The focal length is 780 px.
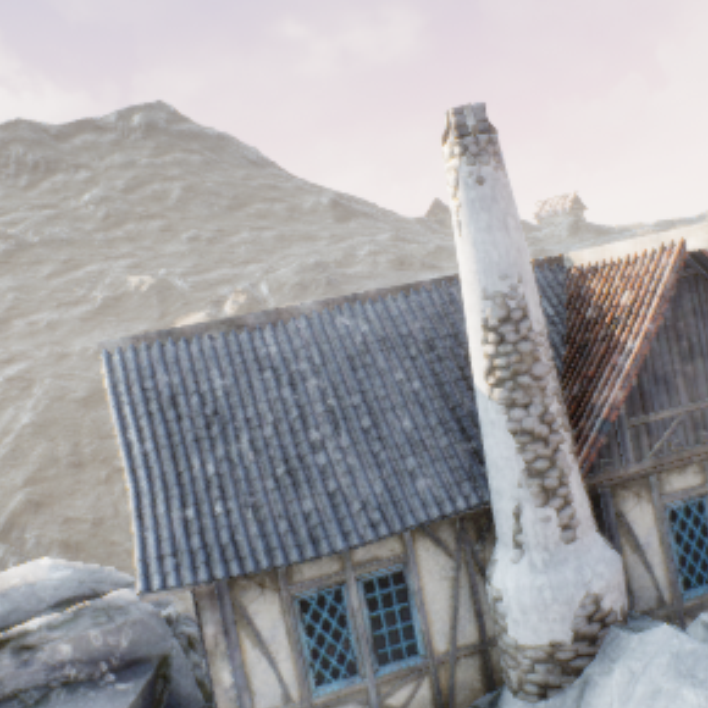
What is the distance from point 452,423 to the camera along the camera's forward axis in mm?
11112

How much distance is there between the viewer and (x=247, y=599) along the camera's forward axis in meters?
9.99

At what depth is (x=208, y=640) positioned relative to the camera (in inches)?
390

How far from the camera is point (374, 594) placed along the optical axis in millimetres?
10433

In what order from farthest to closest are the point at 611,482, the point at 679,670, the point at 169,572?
the point at 611,482, the point at 169,572, the point at 679,670

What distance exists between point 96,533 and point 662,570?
3055 centimetres

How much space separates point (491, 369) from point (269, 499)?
10.8ft

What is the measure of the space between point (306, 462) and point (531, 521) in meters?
3.00

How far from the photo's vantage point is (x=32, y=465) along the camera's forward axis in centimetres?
4144

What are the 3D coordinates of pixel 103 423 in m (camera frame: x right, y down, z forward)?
(-14.62, 3.95, 45.83)

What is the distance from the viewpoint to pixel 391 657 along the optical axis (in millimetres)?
10499

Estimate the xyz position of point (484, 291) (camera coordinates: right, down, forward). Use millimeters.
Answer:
(1622, -796, 9681)

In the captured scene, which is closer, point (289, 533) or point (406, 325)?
point (289, 533)

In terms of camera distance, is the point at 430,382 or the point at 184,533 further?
the point at 430,382

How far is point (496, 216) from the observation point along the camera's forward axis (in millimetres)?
9604

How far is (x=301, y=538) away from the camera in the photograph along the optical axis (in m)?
9.84

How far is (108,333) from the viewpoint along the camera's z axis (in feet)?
197

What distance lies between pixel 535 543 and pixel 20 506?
33.4m

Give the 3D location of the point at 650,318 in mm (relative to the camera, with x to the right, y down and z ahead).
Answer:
(3894, -490, 10259)

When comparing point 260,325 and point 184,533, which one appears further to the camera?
point 260,325

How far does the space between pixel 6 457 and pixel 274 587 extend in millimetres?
36259

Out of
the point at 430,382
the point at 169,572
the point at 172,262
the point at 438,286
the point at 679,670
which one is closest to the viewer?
the point at 679,670

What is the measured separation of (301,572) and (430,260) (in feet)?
229
